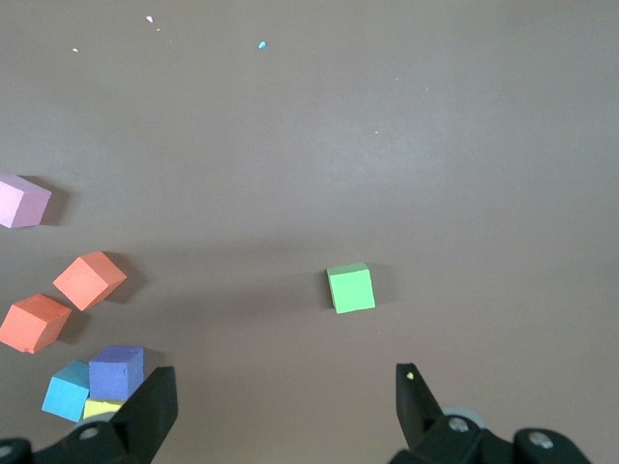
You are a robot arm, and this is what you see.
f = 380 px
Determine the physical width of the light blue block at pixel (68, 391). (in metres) 0.061 metres
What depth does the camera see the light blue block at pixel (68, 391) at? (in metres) 0.576 metres
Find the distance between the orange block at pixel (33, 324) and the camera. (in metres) 0.566 metres
